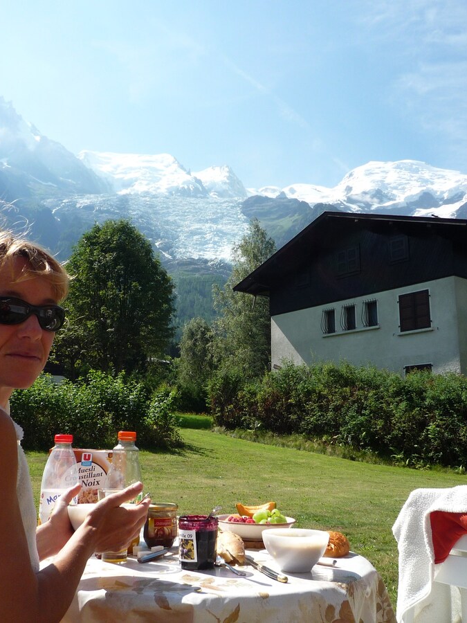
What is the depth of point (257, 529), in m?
2.60
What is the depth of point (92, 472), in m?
2.44
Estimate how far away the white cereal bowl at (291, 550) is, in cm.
212.5
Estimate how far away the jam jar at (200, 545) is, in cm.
215.8
